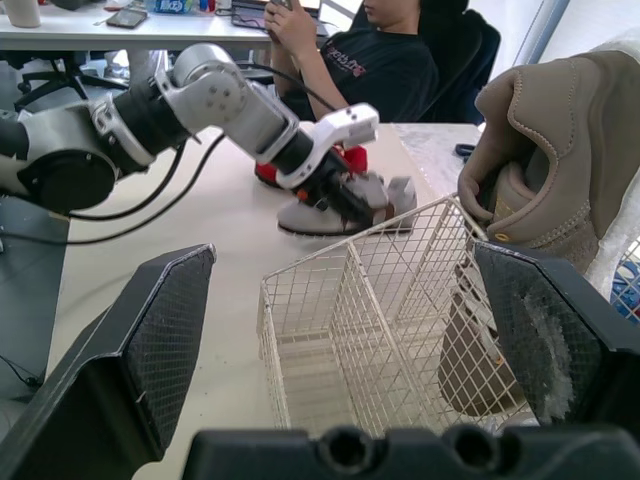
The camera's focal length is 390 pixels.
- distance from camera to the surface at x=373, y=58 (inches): 37.9
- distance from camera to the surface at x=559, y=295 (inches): 2.7
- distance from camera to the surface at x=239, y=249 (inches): 18.3
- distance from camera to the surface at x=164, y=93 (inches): 12.3
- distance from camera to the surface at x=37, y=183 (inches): 11.6
